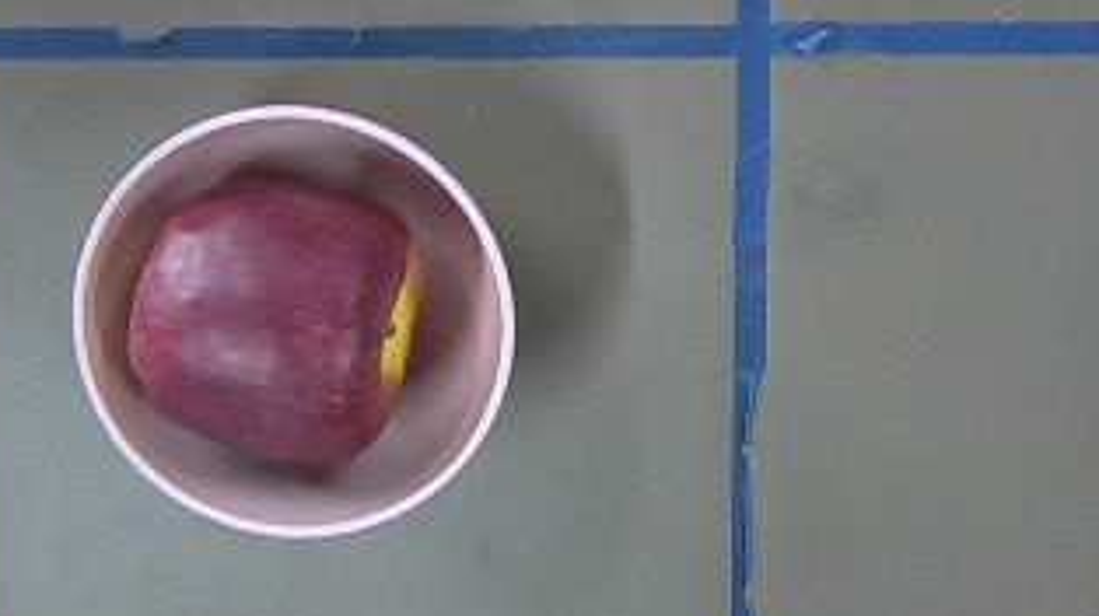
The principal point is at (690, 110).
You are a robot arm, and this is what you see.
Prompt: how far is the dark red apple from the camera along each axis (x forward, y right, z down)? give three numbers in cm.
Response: 43.0, -11.1, 5.8

